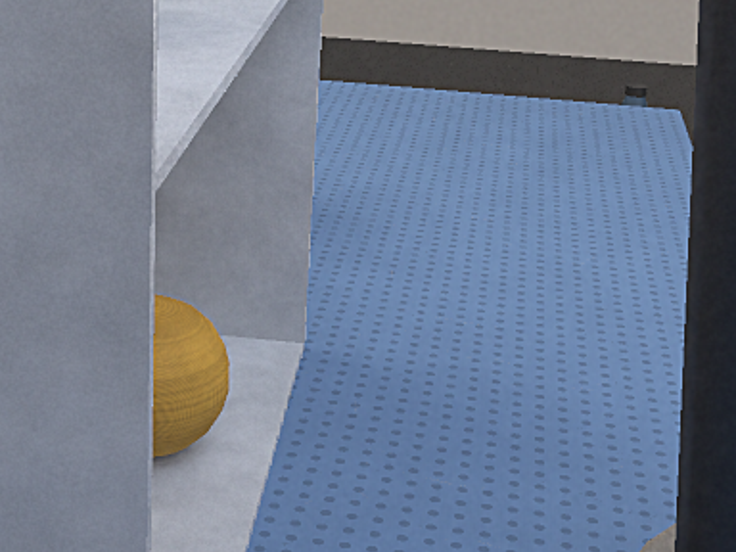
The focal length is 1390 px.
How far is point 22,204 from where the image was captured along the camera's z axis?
0.356 meters

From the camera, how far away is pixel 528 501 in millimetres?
700

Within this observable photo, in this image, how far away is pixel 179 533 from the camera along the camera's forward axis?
63.9 cm

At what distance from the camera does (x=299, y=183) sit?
2.622ft

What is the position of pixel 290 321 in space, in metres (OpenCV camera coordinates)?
(-0.046, 0.027, 0.832)

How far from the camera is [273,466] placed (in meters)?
0.711

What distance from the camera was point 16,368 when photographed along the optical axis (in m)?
0.374

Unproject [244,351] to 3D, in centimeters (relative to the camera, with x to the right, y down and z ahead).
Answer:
(-7.3, 4.5, 82.1)

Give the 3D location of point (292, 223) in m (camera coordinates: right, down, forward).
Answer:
(-0.044, -0.031, 0.809)

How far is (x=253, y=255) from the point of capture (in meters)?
0.818

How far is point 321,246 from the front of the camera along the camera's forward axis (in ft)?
3.289

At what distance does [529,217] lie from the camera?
3.572 feet
